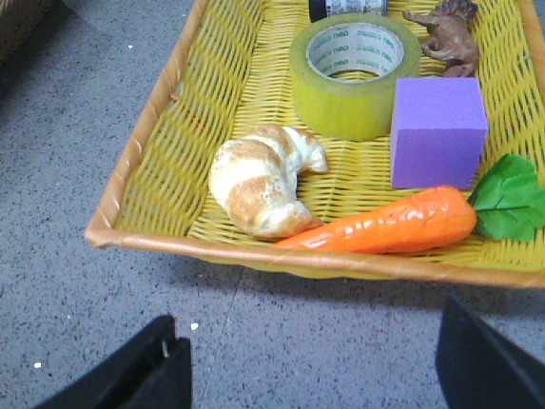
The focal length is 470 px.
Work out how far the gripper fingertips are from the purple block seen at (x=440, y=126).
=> 24.1 centimeters
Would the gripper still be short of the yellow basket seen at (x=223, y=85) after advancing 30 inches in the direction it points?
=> Nope
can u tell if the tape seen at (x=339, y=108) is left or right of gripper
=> Right
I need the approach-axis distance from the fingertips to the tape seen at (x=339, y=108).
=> 28.5 centimeters
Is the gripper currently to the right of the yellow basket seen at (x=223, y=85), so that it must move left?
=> Yep
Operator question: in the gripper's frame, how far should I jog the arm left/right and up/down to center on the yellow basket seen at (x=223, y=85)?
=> 7.6 centimeters to the left / 3.4 centimeters up
